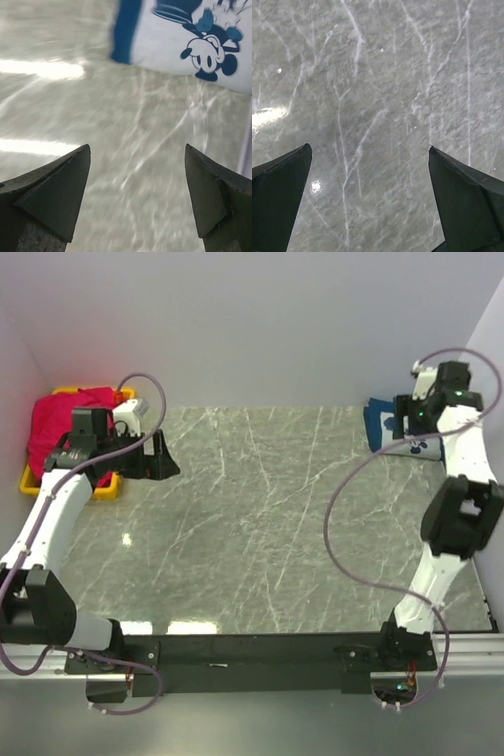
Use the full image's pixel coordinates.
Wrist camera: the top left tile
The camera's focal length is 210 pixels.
Q: If you measured straight from the surface at (33, 59) to the navy t-shirt at (124, 31) with a ruler, what would you get? Tell me briefly.
A: 136 mm or so.
Q: Could you check if the navy t-shirt at (124, 31) is closer to the camera than 200 mm?
A: Nope
Q: Order the surface at (33, 59) and the surface at (201, 23) by distance to the camera: which is closest? Tell me briefly.
A: The surface at (201, 23) is nearer the lens.
Q: How much distance separates the camera from the surface at (197, 183)? Tell me briefly.
A: The surface at (197, 183) sits about 111 mm away.
Q: What's the camera's distance to the surface at (232, 211)? Tell me briefly.
A: 66 mm, roughly.
